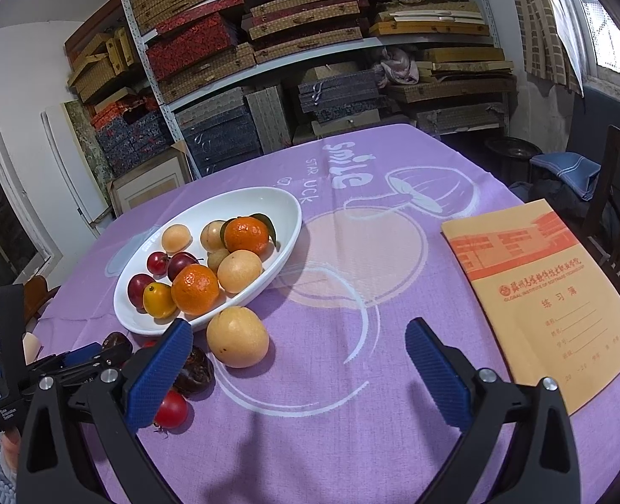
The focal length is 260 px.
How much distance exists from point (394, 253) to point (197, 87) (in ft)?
4.322

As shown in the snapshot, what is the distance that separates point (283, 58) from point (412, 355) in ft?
4.335

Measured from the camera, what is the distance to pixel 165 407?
0.139 metres

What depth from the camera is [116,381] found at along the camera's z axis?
58mm

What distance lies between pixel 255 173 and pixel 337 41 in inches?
37.07

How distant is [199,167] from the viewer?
1335 millimetres

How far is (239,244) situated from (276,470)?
20.5cm

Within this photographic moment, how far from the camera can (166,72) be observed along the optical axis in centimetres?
89.6

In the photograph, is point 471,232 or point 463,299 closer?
point 463,299

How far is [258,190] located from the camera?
358 millimetres

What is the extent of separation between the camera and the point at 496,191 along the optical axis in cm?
26.7

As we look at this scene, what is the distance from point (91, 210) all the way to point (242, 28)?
1418mm

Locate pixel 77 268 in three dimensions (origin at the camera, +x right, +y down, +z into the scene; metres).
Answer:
(-0.620, 0.048, 0.485)

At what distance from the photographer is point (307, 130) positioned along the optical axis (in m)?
1.313

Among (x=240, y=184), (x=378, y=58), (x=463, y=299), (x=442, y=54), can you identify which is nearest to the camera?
(x=463, y=299)

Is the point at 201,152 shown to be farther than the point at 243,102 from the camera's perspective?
Yes

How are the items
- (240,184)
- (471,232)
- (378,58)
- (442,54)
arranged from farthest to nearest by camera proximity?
(378,58)
(442,54)
(240,184)
(471,232)

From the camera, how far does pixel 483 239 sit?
8.22 inches

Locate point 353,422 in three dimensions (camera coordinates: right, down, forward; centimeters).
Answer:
(2.9, 10.6, 13.5)

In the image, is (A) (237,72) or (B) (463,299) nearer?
(B) (463,299)

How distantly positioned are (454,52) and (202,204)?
1.365 m

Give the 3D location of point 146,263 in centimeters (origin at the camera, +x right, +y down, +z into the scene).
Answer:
(-23.8, 1.8, 32.4)

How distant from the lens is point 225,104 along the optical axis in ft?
3.736
